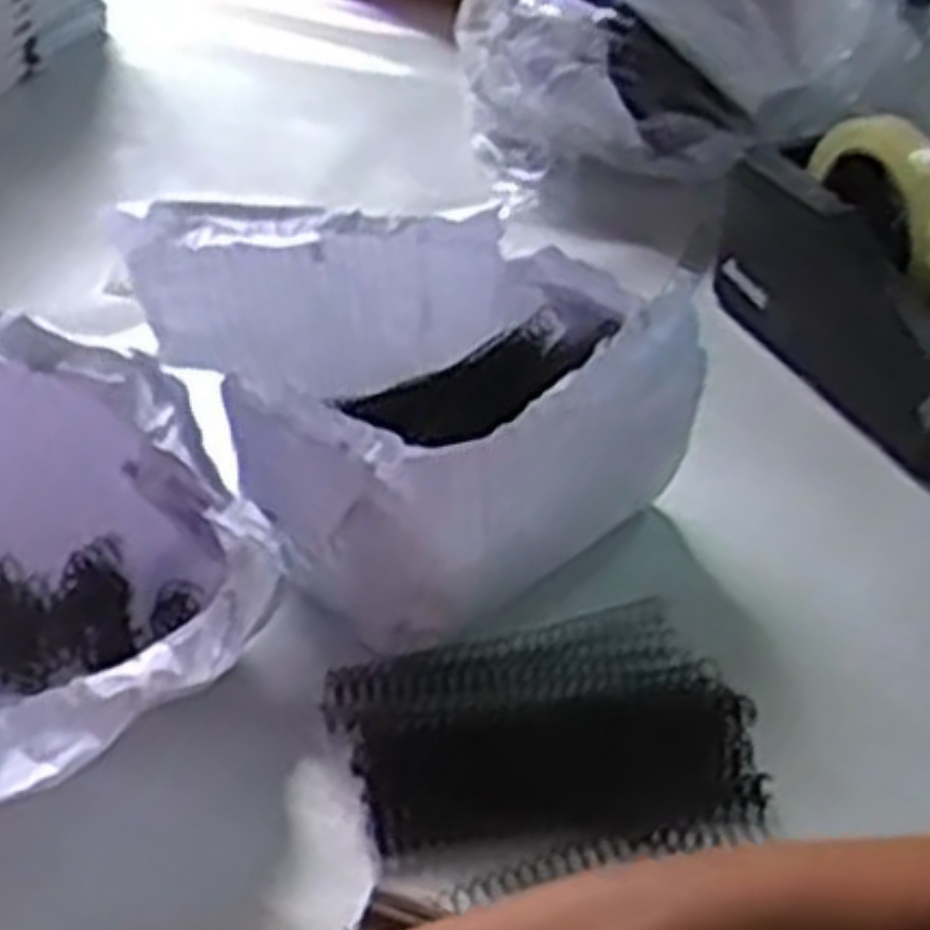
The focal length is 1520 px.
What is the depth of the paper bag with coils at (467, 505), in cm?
67.3
